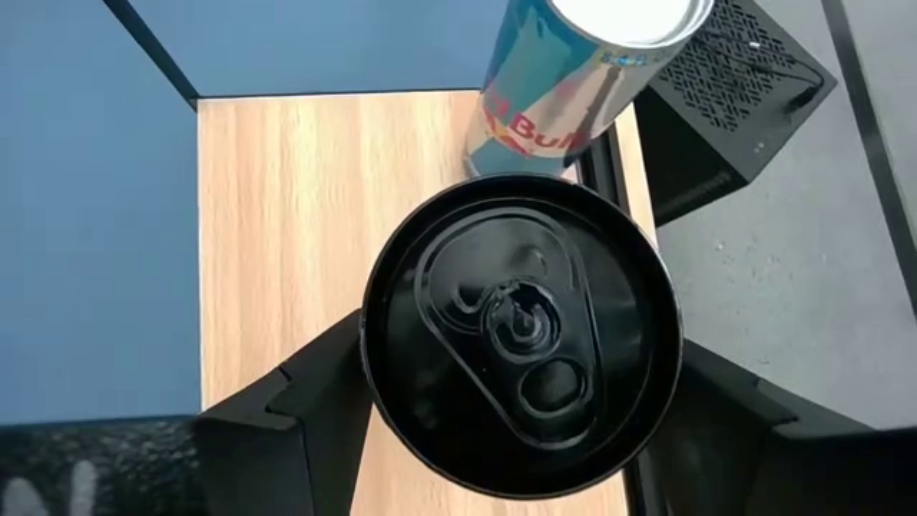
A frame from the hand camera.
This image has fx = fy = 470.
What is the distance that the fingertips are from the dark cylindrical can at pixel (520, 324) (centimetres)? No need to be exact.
2 cm from the fingertips.
